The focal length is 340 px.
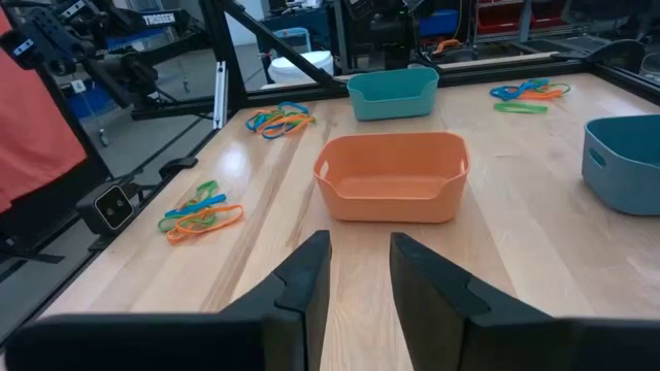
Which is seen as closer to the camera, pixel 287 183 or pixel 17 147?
pixel 287 183

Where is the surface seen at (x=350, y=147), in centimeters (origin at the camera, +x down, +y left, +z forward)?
(-4.8, -2.3, 40.7)

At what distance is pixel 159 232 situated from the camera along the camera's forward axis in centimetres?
39.5

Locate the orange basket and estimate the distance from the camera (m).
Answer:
(392, 180), 0.406 m

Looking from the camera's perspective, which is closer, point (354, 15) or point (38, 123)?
point (354, 15)

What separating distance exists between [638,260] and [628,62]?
56.3cm

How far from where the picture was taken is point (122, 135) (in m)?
3.57

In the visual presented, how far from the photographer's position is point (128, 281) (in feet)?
1.08

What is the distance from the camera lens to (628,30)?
3.10 meters

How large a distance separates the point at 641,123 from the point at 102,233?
1.976ft

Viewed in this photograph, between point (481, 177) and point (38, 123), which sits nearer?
point (481, 177)

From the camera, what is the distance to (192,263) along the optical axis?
340 millimetres

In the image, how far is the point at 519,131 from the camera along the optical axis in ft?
1.57

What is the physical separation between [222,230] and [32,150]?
7.556 feet

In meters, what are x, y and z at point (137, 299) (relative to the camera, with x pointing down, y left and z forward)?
(0.103, 0.179, 0.307)

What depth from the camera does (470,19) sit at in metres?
3.46

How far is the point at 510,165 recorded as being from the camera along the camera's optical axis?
406 mm

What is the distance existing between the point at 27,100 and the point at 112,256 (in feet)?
7.65
